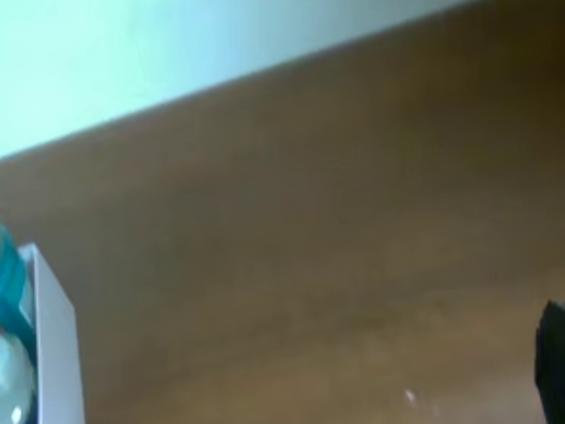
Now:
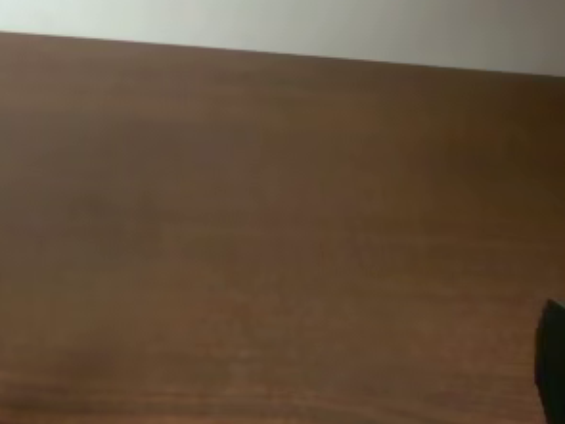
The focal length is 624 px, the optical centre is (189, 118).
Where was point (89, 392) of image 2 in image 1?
[220, 356]
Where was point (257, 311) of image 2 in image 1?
[298, 277]
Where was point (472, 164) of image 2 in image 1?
[421, 111]
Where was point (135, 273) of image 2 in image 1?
[221, 279]
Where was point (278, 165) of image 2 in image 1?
[288, 168]
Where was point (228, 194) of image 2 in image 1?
[262, 204]
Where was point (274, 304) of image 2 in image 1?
[307, 268]
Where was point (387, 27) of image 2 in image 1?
[338, 19]
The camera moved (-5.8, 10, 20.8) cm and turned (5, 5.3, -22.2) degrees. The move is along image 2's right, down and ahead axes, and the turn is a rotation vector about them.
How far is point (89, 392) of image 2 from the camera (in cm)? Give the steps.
Match in image 1: (220, 356)
Lens distortion: small
Without the rotation = (220, 356) rotated by (-5, -5.3, 22.2) degrees = (57, 404)
Disparity in x = 57 − 89 = -32 px
Pixels from centre = 57 − 189 = -132 px
Depth = (focal length × move right − pixels from centre × move ahead) ÷ disparity = (624 × (-5.8) − (-132) × 20.8) ÷ (-32) = (-3619.2 − (-2745.6)) ÷ (-32) = -873.6 ÷ (-32) = 27.3 cm
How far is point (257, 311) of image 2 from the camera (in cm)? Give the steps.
Match in image 1: (298, 277)
Lens distortion: small
Without the rotation = (298, 277) rotated by (-5, -5.3, 22.2) degrees = (163, 353)
Disparity in x = 163 − 257 = -94 px
Pixels from centre = 163 − 189 = -26 px
Depth = (focal length × move right − pixels from centre × move ahead) ÷ disparity = (624 × (-5.8) − (-26) × 20.8) ÷ (-94) = (-3619.2 − (-540.8)) ÷ (-94) = -3078.4 ÷ (-94) = 32.7 cm
